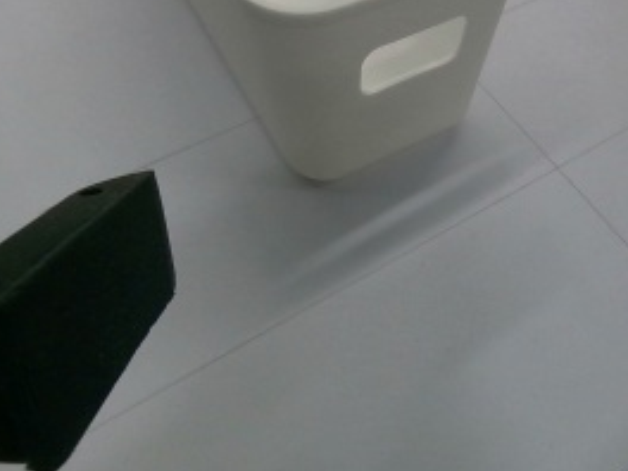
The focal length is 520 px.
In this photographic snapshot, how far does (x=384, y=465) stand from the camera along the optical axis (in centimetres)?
16.5

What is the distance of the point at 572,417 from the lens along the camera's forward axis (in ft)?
0.54

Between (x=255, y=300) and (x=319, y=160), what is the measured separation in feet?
0.19

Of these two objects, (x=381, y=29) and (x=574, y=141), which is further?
(x=574, y=141)

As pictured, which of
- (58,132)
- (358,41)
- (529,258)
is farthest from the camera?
(58,132)

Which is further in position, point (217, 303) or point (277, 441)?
point (217, 303)

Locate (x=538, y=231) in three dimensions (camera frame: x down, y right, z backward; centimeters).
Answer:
(-0.1, 9.1, -19.9)

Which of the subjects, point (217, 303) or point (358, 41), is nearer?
point (358, 41)

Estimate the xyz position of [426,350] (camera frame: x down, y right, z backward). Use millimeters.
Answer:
(41, 41, -181)

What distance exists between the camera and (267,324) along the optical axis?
19.2 centimetres

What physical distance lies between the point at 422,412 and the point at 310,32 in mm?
125

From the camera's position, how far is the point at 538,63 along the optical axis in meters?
0.24

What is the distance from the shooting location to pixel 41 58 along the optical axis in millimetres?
264

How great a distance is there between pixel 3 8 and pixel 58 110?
3.19 inches

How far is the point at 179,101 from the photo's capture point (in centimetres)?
24.6

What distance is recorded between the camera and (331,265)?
0.20 m

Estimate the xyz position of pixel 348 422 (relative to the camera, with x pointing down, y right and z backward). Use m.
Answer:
(0.063, 0.012, -0.173)

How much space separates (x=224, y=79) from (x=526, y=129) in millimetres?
143

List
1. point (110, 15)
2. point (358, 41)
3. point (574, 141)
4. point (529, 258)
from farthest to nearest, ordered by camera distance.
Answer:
point (110, 15)
point (574, 141)
point (529, 258)
point (358, 41)

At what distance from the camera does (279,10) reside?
13.4 cm

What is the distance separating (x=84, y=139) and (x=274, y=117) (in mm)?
98

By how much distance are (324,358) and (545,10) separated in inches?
8.45

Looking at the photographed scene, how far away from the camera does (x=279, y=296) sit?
0.644ft
